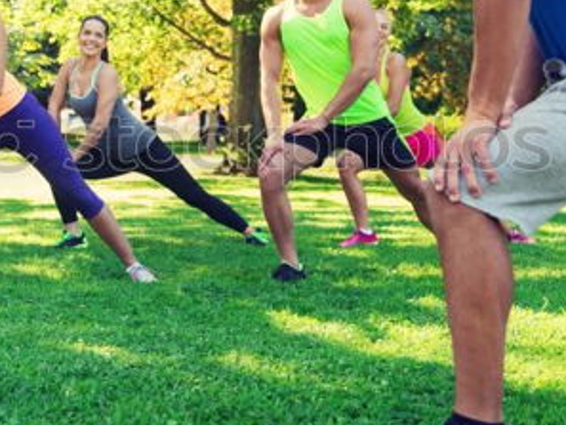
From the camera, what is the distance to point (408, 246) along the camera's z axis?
8482 mm

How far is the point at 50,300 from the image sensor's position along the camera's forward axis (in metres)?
5.69

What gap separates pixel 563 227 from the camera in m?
10.5

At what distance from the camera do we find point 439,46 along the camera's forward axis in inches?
1184

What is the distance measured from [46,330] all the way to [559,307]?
2934mm

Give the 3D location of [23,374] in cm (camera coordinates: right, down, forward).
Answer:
(-106, 66, 391)

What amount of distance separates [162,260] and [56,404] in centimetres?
402

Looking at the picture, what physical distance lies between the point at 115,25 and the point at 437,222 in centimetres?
1869

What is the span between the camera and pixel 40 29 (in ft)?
70.2

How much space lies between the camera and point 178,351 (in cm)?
442

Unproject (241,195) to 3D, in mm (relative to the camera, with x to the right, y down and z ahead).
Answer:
(-686, -288, 15559)

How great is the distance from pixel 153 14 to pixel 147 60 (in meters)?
5.97

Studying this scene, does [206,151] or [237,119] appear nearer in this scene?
[237,119]

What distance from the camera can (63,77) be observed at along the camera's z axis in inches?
332

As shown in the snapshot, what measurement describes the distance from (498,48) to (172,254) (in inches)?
215

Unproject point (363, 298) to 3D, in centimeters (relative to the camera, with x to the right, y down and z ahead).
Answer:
(49, 52, 588)

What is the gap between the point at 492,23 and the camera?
2740mm

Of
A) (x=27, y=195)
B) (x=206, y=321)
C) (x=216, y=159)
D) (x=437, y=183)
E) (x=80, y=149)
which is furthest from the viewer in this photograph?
(x=216, y=159)

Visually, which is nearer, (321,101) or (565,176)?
(565,176)

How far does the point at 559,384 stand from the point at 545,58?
1.49 m

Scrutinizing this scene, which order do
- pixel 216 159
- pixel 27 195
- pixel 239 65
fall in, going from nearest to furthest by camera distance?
pixel 27 195 → pixel 239 65 → pixel 216 159

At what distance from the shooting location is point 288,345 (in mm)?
4564

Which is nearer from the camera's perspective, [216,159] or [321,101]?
[321,101]
